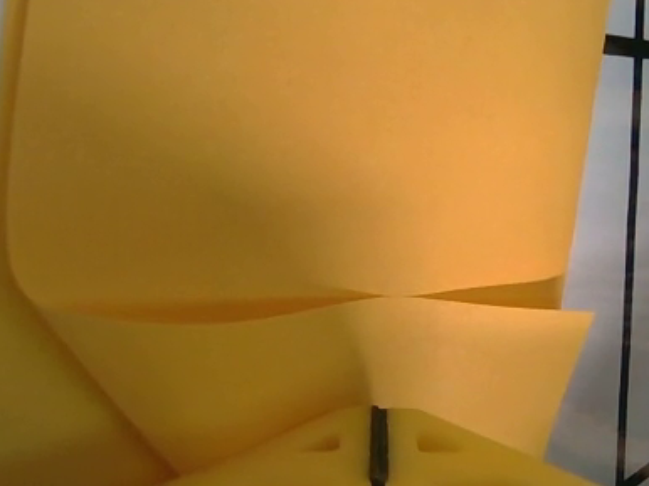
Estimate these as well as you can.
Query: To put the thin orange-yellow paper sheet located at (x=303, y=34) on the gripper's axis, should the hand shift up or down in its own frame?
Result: It's up in the gripper's frame.
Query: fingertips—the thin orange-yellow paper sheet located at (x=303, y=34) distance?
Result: 2.2 inches away.
